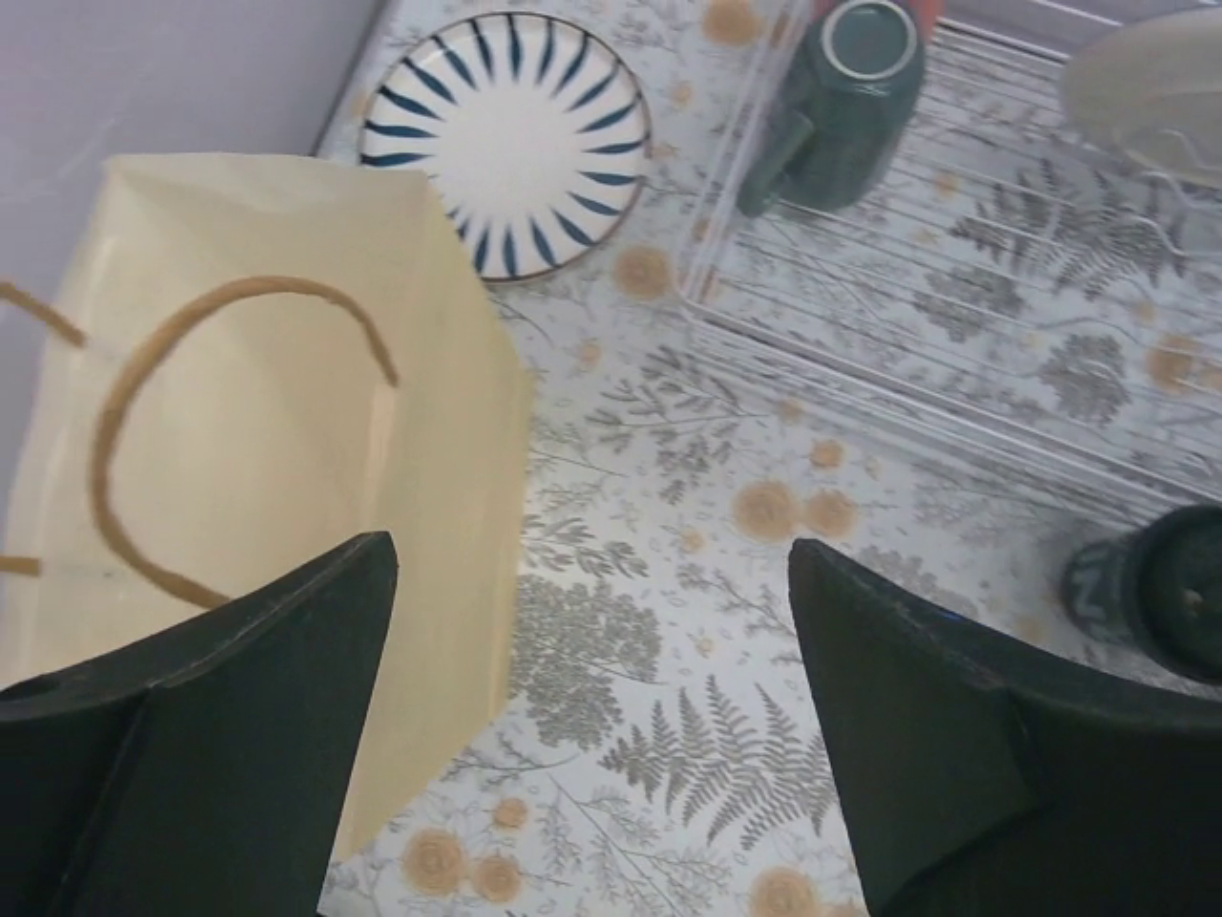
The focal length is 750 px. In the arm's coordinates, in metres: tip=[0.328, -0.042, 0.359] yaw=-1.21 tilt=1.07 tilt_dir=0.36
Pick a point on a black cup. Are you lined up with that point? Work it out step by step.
Black cup: pixel (1142, 591)
Where the gripper would land if lowered vertically: (597, 593)
Offset right in the image ≈ 0.277 m
Offset up in the image ≈ -0.001 m
Image right, in the arm's axes = (cos(yaw), sin(yaw)) = (cos(-1.21), sin(-1.21)) = (0.353, -0.936)
Image up, in the arm's axes = (-sin(yaw), cos(yaw)) = (0.936, 0.353)
Move = offset right × image right + offset up × image up = 0.277 × (0.353, -0.936) + (-0.001) × (0.936, 0.353) = (0.097, -0.260) m
Goal = tip + move = (0.328, -0.042) + (0.097, -0.260) = (0.425, -0.302) m
Distance to move = √(0.097² + (-0.260)²) = 0.278 m
Lined up (within 0.02 m)? 0.278 ≥ 0.02, so no
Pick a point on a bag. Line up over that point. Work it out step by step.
Bag: pixel (281, 371)
Where the gripper would land if lowered vertically: (597, 593)
Offset right in the image ≈ -0.138 m
Offset up in the image ≈ 0.093 m
Image right, in the arm's axes = (cos(yaw), sin(yaw)) = (cos(-1.21), sin(-1.21)) = (0.353, -0.936)
Image up, in the arm's axes = (-sin(yaw), cos(yaw)) = (0.936, 0.353)
Move = offset right × image right + offset up × image up = -0.138 × (0.353, -0.936) + 0.093 × (0.936, 0.353) = (0.038, 0.162) m
Goal = tip + move = (0.328, -0.042) + (0.038, 0.162) = (0.366, 0.120) m
Distance to move = √(0.038² + 0.162²) = 0.166 m
Lined up already (within 0.02 m)? 0.166 ≥ 0.02, so no
